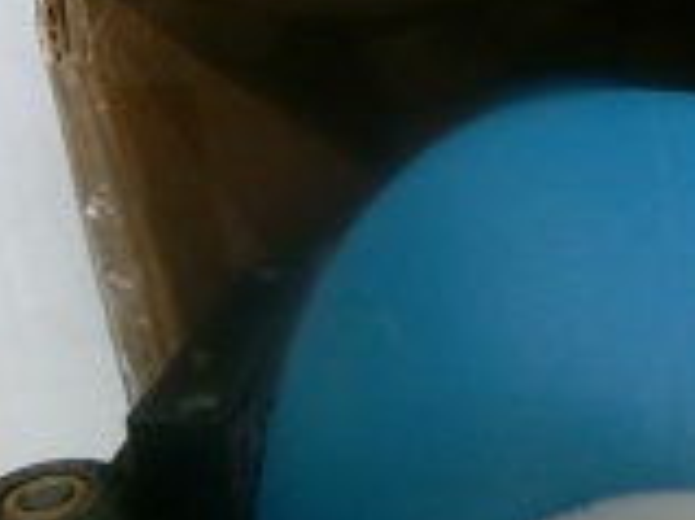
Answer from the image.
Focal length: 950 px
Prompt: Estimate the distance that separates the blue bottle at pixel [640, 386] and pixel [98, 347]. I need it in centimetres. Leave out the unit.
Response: 25.1

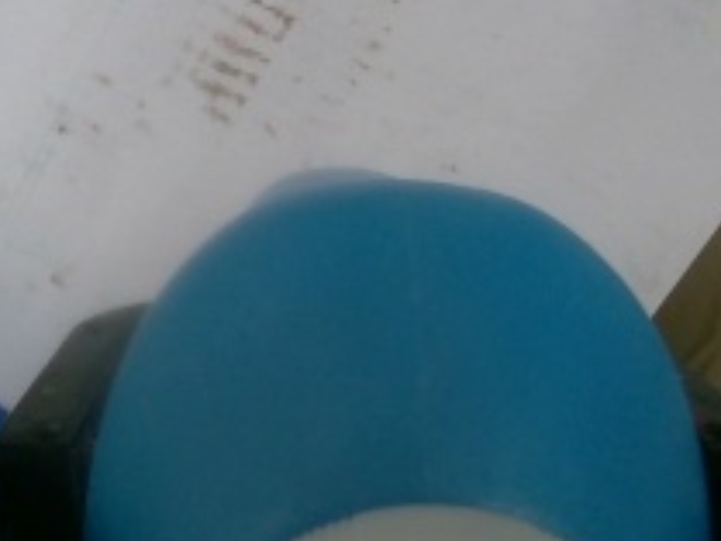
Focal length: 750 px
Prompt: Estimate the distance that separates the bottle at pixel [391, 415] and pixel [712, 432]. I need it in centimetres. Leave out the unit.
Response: 3.9

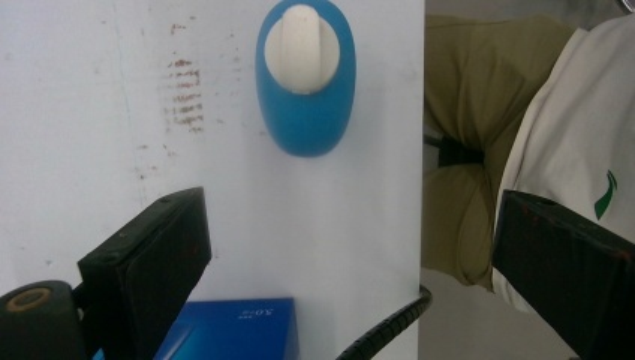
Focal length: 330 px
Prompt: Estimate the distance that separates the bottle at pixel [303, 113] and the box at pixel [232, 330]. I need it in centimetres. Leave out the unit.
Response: 23.9

